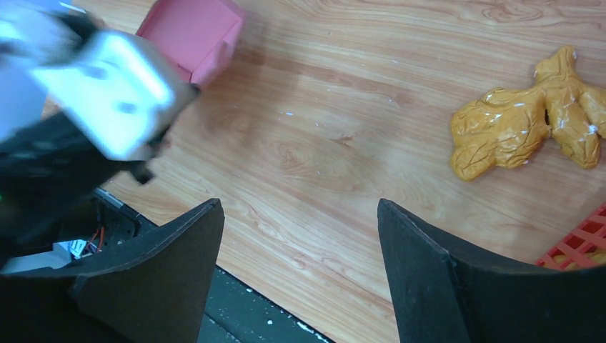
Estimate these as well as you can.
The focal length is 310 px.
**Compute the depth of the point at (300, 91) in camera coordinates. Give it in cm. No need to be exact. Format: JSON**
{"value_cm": 36}

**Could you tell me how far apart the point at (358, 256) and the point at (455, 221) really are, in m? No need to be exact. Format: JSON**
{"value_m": 0.10}

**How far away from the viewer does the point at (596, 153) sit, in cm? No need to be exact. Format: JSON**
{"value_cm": 23}

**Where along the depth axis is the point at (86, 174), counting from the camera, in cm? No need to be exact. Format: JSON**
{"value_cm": 20}

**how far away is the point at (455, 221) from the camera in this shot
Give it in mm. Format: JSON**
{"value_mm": 282}

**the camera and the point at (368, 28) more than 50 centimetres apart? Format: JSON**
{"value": false}

